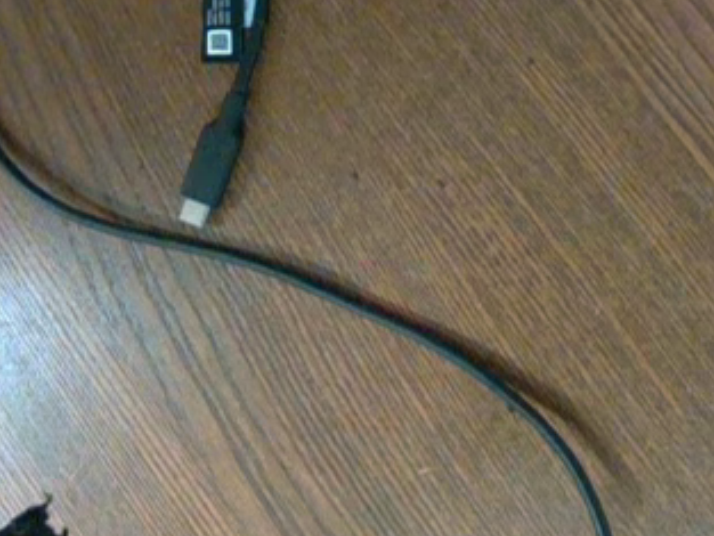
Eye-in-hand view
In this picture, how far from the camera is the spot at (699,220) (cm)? Roughly 20 centimeters.
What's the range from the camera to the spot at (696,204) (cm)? Roughly 20 centimeters.
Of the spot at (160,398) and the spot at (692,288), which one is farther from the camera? The spot at (160,398).
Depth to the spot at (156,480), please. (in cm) Roughly 24 centimeters.
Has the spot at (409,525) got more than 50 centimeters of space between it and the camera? No.
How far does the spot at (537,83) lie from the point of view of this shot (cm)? Roughly 21 centimeters.
